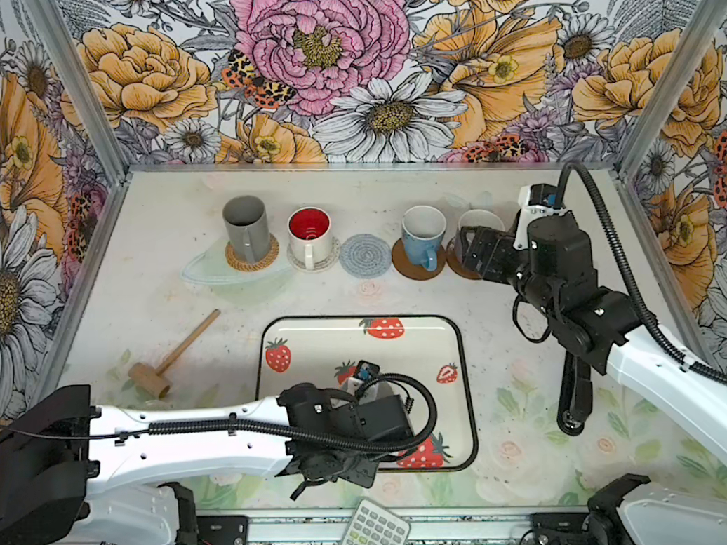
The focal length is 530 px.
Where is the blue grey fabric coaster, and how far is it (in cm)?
(364, 255), 107.9 cm
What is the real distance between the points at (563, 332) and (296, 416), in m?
0.305
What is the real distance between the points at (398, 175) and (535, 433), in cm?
62.4
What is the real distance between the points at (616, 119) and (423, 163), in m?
0.442
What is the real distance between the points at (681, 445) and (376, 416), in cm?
58.5
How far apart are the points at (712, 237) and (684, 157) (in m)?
0.183
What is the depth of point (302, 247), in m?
1.004
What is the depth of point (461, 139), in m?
1.241
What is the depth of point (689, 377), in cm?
49.7
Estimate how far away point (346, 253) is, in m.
1.083
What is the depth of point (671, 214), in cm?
112.6
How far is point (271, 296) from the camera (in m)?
1.031
